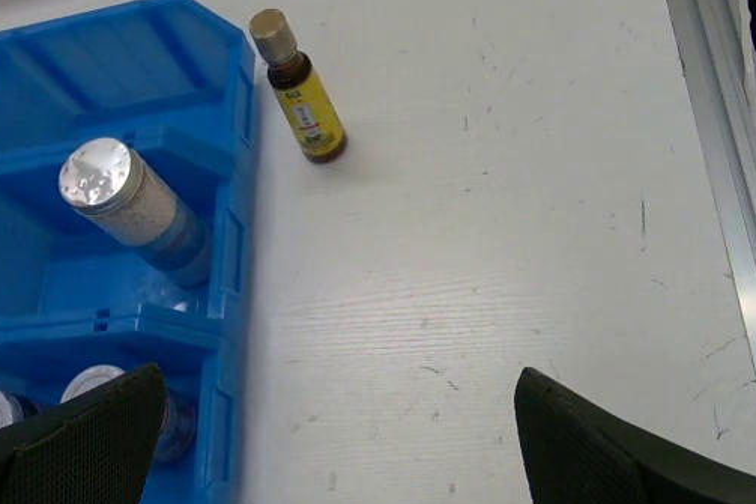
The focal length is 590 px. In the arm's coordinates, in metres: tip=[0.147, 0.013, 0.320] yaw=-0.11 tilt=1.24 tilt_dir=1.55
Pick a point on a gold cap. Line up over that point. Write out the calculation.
Gold cap: pixel (274, 36)
Where the gripper would land: (452, 478)
Gap right in the image ≈ -0.101 m
Gap up in the image ≈ 0.296 m
Image right, in the arm's axes = (cos(yaw), sin(yaw)) = (cos(-0.11), sin(-0.11)) = (0.994, -0.110)
Image up, in the arm's axes = (-sin(yaw), cos(yaw)) = (0.110, 0.994)
Move = gap right × image right + gap up × image up = -0.101 × (0.994, -0.110) + 0.296 × (0.110, 0.994) = (-0.068, 0.305) m
Target = tip + move = (0.147, 0.013) + (-0.068, 0.305) = (0.079, 0.318) m
Length of the move = √((-0.068)² + 0.305²) = 0.312 m
Lined up to begin with (within 0.02 m)? 0.312 ≥ 0.02, so no
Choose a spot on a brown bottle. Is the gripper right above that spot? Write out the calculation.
Brown bottle: pixel (299, 92)
Where the gripper would land: (452, 478)
Gap right in the image ≈ -0.101 m
Gap up in the image ≈ 0.291 m
Image right, in the arm's axes = (cos(yaw), sin(yaw)) = (cos(-0.11), sin(-0.11)) = (0.994, -0.110)
Image up, in the arm's axes = (-sin(yaw), cos(yaw)) = (0.110, 0.994)
Move = gap right × image right + gap up × image up = -0.101 × (0.994, -0.110) + 0.291 × (0.110, 0.994) = (-0.068, 0.300) m
Target = tip + move = (0.147, 0.013) + (-0.068, 0.300) = (0.079, 0.313) m
Length of the move = √((-0.068)² + 0.300²) = 0.308 m
Lined up (within 0.02 m)? 0.308 ≥ 0.02, so no
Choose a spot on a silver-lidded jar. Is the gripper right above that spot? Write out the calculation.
Silver-lidded jar: pixel (107, 182)
Where the gripper would land: (452, 478)
Gap right in the image ≈ -0.215 m
Gap up in the image ≈ 0.187 m
Image right, in the arm's axes = (cos(yaw), sin(yaw)) = (cos(-0.11), sin(-0.11)) = (0.994, -0.110)
Image up, in the arm's axes = (-sin(yaw), cos(yaw)) = (0.110, 0.994)
Move = gap right × image right + gap up × image up = -0.215 × (0.994, -0.110) + 0.187 × (0.110, 0.994) = (-0.193, 0.210) m
Target = tip + move = (0.147, 0.013) + (-0.193, 0.210) = (-0.046, 0.223) m
Length of the move = √((-0.193)² + 0.210²) = 0.285 m
Lined up (within 0.02 m)? 0.285 ≥ 0.02, so no
